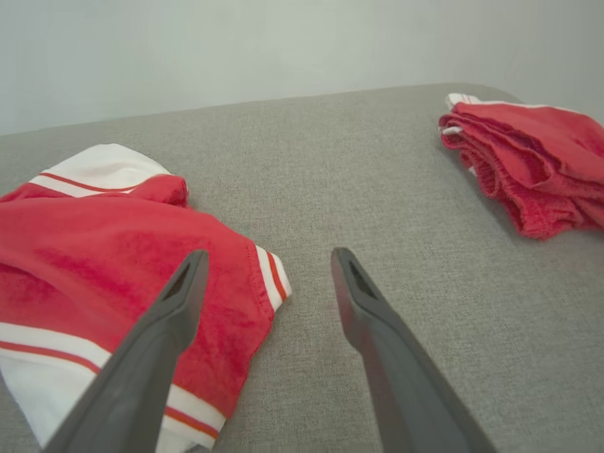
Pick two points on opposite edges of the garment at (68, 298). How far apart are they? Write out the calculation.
True size ≈ 19.3 cm
Edges: (15, 400), (143, 155)
Size in pixels = √((143 − 15)² + (400 − 155)²) = 276 px
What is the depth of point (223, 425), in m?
0.154
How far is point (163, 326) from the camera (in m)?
0.076
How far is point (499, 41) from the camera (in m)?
0.520
